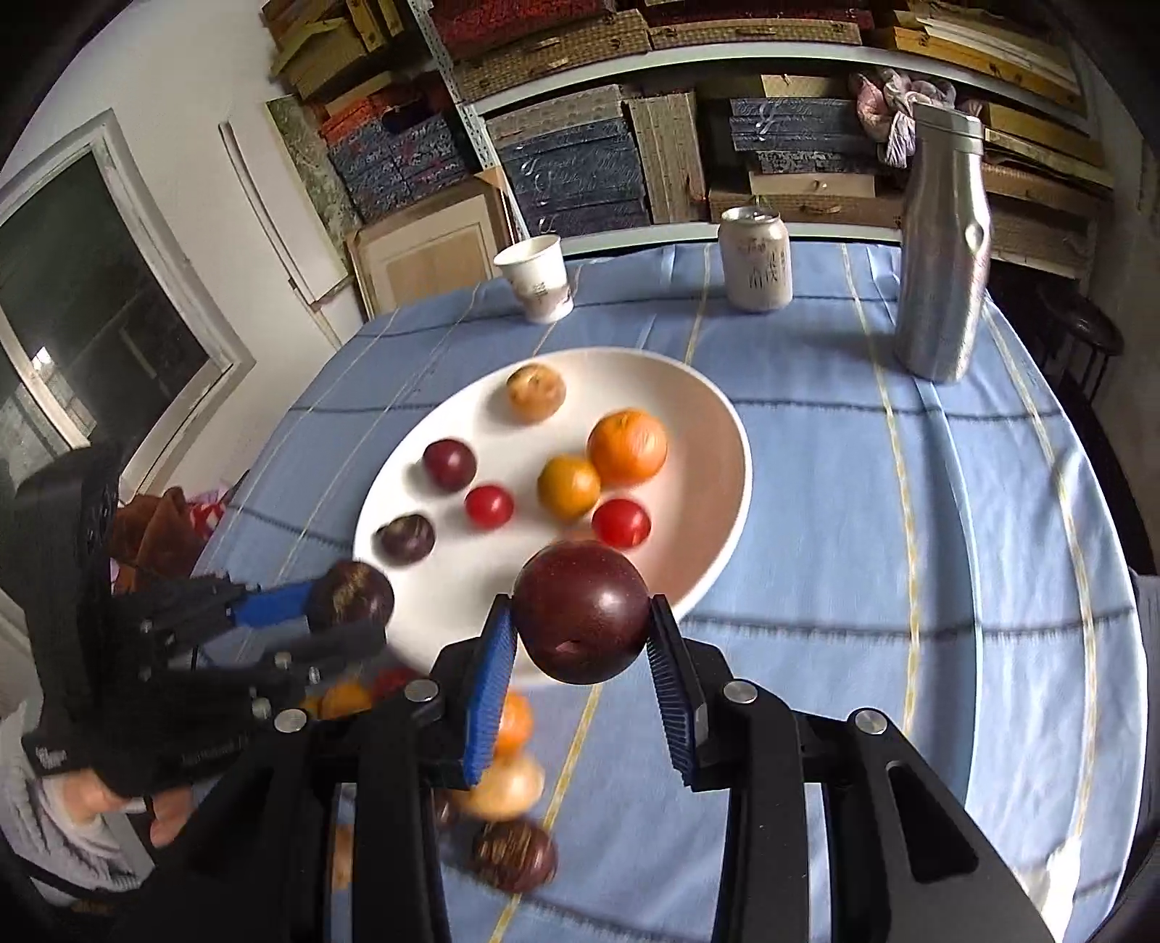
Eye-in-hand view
Prompt: With fake shallow focus locked on the nearest part of the scene, which of the dark brown fruit at [513, 856] or the smooth dark red fruit at [449, 460] would look crisper?
Response: The dark brown fruit

Prompt: If the true camera distance of the smooth dark red fruit at [449, 460] were mistakenly recorded as the distance of the dark brown fruit at [513, 856], would the recorded value for the dark brown fruit at [513, 856] be too high or too low?
Response: Too high

